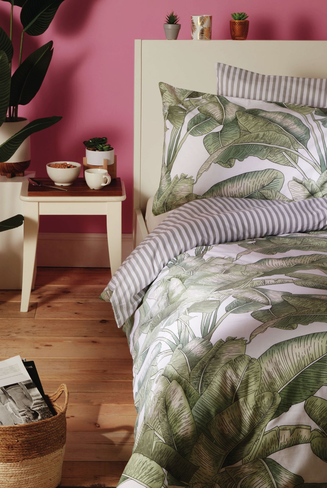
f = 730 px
[INFO] breadth of the white bowl: 0.4 feet.
[INFO] distance camera to the white bowl: 9.2 feet.
[INFO] max dimension of the wooden pot stand: 0.4 feet.
[INFO] the metal spoon distance from lens: 9.3 feet.
